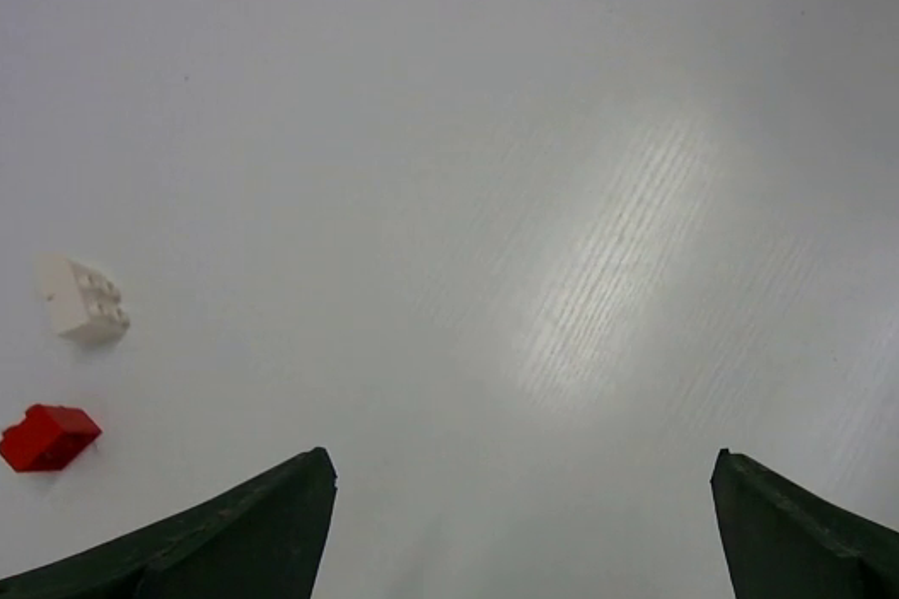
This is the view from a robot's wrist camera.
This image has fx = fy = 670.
The gripper's remaining advance to be level with the white lego is 0.172 metres.
The lateral correction needed for the white lego is to the left.
